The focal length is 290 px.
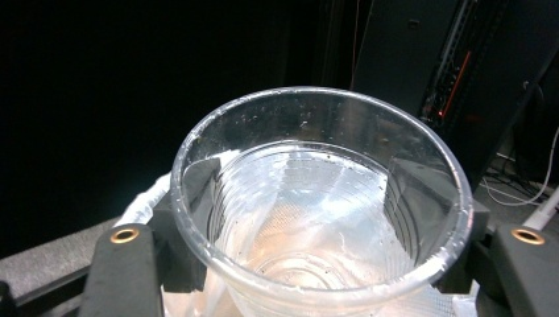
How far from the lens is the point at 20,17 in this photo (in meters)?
0.778

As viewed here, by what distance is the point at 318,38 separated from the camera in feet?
4.548

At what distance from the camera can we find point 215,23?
3.557 feet

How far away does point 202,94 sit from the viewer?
46.98 inches

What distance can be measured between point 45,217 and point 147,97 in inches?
23.22

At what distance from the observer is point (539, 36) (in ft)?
3.817

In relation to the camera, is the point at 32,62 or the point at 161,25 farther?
the point at 161,25

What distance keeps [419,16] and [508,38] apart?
1.639ft

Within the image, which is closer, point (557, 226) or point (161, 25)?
point (161, 25)

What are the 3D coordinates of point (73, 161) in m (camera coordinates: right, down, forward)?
(-0.742, 0.013, 1.026)

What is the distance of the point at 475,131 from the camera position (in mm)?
1564

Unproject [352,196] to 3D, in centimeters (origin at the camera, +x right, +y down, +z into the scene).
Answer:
(3.7, 1.9, 14.3)

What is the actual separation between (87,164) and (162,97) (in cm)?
37.1

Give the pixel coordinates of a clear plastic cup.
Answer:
(317,198)

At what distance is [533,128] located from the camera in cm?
164.7

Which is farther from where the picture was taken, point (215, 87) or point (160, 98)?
point (215, 87)

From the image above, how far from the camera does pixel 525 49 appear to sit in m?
1.234

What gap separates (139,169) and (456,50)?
184.9 cm
